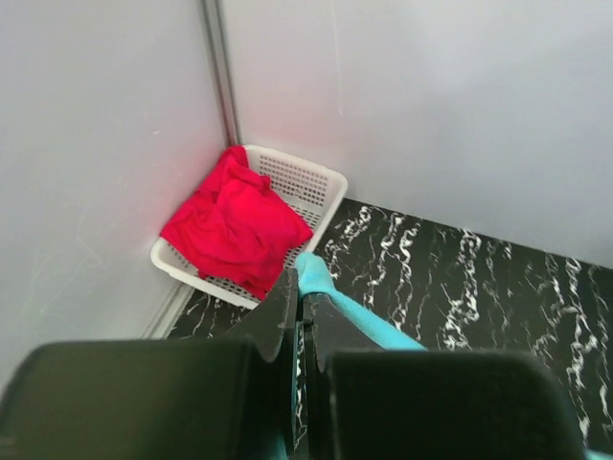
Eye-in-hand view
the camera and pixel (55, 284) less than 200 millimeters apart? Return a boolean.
False
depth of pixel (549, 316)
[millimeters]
712
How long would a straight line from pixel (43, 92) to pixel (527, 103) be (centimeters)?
65.1
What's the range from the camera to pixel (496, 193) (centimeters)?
72.8
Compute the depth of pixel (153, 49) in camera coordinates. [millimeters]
526
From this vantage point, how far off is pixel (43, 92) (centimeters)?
39.4
